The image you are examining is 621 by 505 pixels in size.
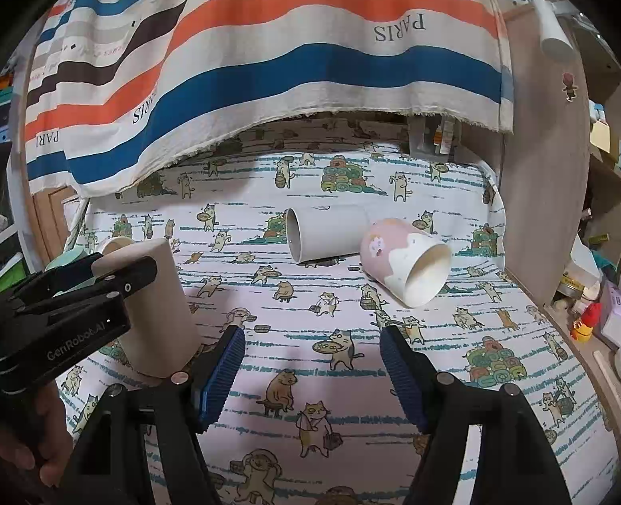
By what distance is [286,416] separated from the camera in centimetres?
14.9

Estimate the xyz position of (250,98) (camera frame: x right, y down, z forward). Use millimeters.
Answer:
(-93, -238, 318)

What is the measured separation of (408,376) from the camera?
0.073m

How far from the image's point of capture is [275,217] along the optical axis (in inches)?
16.88

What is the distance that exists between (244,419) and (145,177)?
0.389m

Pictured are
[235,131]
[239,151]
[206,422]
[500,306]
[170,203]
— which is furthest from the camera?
[239,151]

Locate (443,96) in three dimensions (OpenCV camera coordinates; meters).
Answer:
(0.193, -0.231, 0.267)

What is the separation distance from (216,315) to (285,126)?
441 mm

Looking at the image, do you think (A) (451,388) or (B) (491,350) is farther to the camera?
(B) (491,350)

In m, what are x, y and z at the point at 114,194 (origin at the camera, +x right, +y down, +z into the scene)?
(-0.456, -0.141, 0.426)

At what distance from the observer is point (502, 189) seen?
0.347 meters

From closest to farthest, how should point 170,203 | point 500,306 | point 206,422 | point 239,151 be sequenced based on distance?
1. point 206,422
2. point 500,306
3. point 170,203
4. point 239,151

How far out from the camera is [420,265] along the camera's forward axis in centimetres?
28.4

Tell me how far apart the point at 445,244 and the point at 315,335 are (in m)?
0.169

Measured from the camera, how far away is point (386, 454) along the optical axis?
4.62 inches

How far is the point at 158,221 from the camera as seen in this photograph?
43.9 centimetres

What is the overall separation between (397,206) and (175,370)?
0.391 meters

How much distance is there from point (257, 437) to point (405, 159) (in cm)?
42.2

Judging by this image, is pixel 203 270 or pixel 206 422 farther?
pixel 203 270

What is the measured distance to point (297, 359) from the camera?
0.657 feet

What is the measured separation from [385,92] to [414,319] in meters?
0.369

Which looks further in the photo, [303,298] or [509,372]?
[303,298]

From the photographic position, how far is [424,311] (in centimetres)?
25.7
